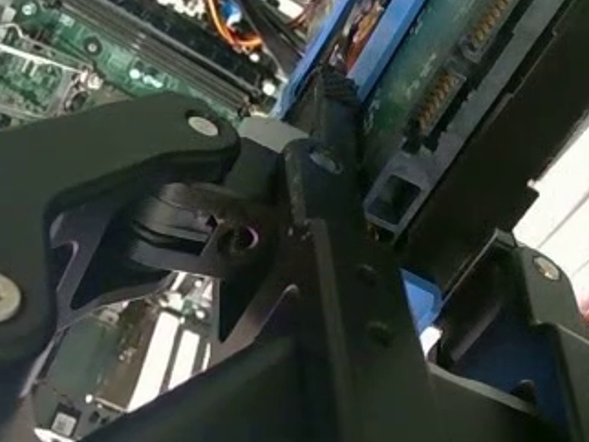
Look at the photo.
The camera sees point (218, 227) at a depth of 0.111 m.
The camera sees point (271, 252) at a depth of 0.109 m.
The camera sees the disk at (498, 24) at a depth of 0.111 m.
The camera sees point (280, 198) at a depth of 0.113 m.
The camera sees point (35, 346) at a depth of 0.068 m.
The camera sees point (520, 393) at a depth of 0.102 m.
